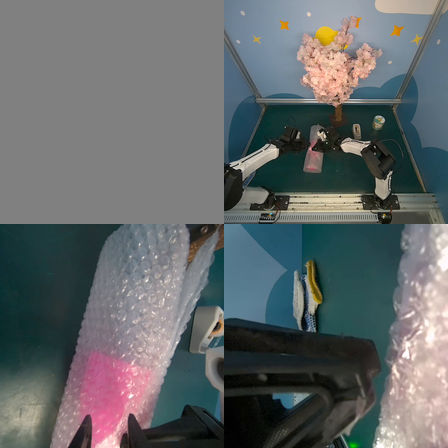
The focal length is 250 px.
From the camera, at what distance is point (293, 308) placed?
0.54 m

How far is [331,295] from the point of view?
37.7 centimetres

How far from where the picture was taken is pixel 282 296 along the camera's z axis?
0.56 meters

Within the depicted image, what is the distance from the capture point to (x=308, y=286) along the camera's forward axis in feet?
1.47

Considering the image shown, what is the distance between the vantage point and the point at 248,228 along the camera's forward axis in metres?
0.49

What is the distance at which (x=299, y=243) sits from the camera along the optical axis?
0.51 m

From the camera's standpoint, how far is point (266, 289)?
546mm

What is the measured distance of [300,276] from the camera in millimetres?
518

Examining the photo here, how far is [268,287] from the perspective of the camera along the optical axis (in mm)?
546
